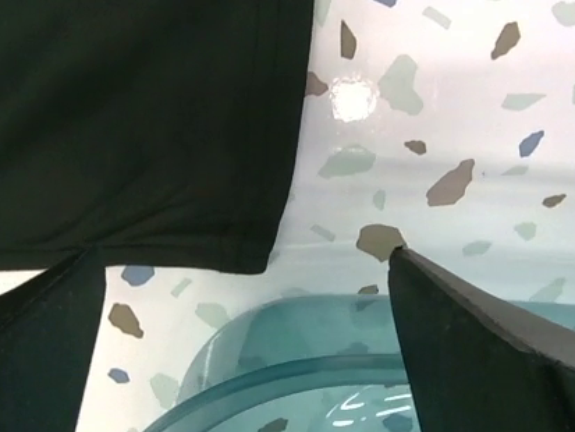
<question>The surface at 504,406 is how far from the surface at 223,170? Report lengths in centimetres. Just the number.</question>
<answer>13.2</answer>
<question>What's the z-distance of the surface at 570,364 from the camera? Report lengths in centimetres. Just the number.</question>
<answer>7.4</answer>
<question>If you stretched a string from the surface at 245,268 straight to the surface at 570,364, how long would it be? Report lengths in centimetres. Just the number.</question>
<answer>15.0</answer>
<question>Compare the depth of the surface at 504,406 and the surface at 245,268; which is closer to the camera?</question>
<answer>surface at 504,406</answer>
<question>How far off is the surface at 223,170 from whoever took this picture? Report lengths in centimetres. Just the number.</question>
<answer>19.7</answer>
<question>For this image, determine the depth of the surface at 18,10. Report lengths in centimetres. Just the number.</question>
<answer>16.4</answer>
